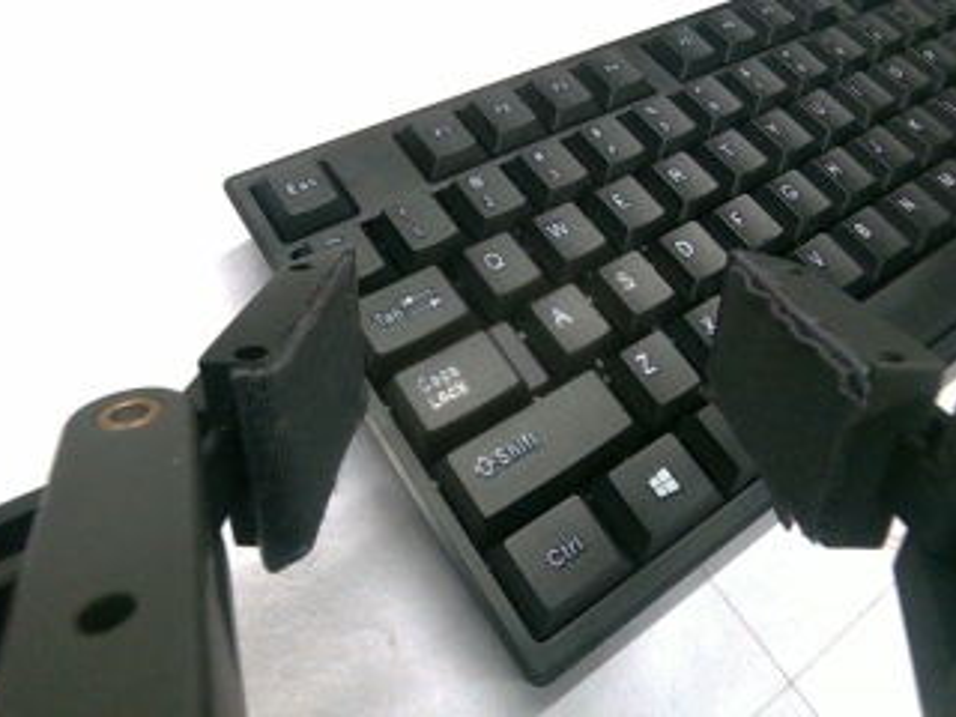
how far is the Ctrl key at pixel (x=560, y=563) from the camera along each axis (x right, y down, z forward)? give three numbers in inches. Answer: (0.5, 1.4, 4.5)
